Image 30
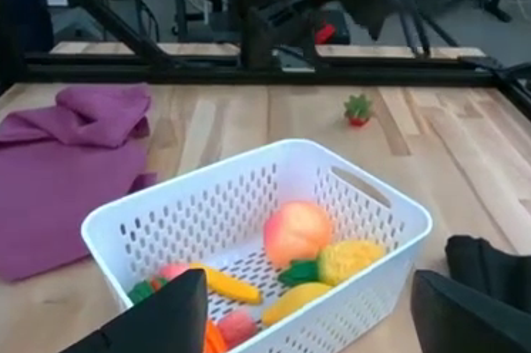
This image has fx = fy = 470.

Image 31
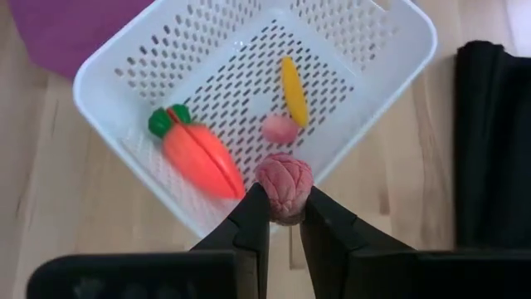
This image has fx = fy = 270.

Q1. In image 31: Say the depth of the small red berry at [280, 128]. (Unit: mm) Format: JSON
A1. {"result_mm": 227}

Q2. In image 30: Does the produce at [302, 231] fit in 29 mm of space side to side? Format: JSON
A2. {"result": false}

